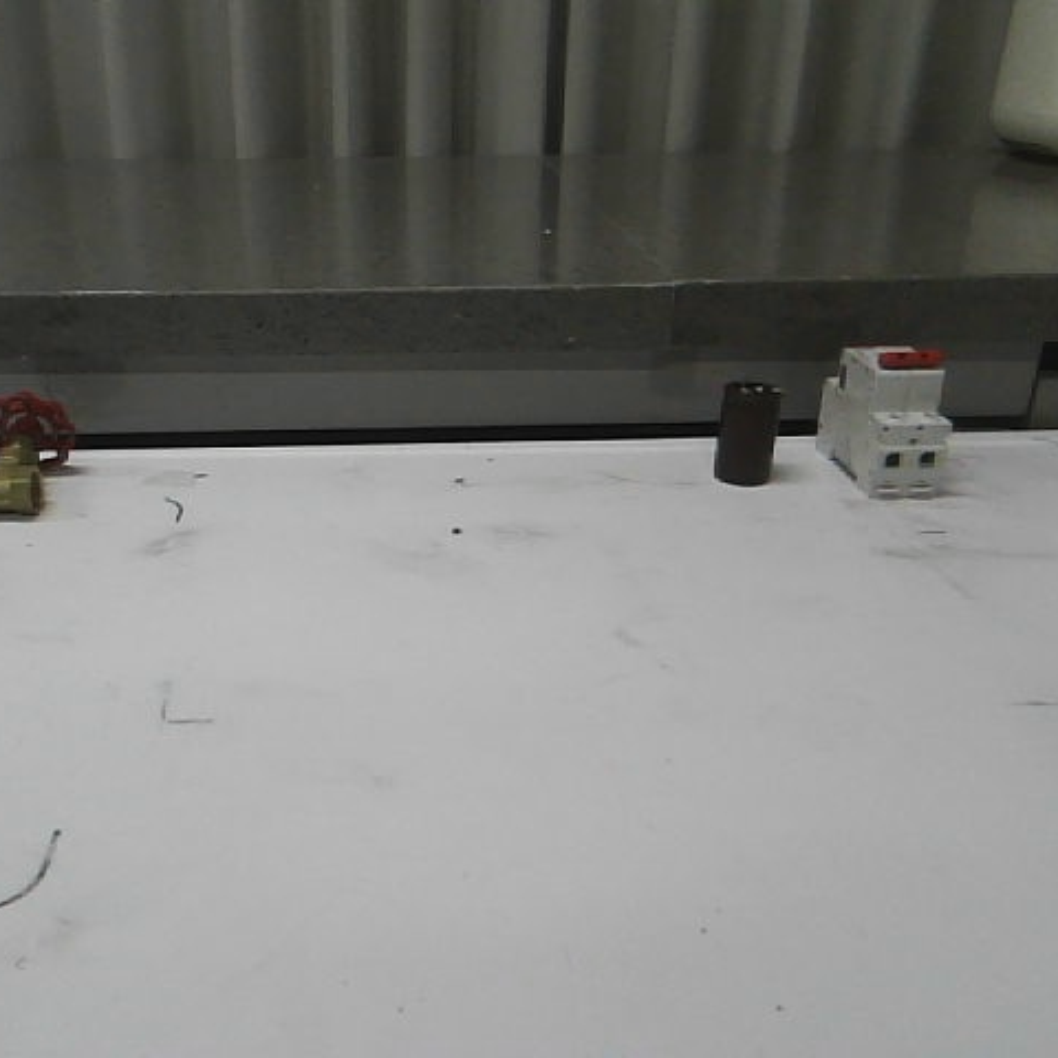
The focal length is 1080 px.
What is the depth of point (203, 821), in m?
0.35
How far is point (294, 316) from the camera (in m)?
0.62
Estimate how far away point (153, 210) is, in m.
1.24
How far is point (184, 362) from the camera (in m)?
0.64
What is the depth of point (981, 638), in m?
0.45
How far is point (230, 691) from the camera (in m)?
0.42
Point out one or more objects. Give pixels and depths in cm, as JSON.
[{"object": "white rice cooker appliance", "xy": [1045, 93], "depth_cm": 101.3}, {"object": "dark brown cylinder coupling", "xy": [746, 437], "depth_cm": 57.8}, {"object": "brass valve red handwheel", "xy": [29, 437], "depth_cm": 60.2}]
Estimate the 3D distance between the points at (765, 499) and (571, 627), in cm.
17.9
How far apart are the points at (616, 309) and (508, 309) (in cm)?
6.1
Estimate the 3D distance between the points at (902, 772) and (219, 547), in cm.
31.8
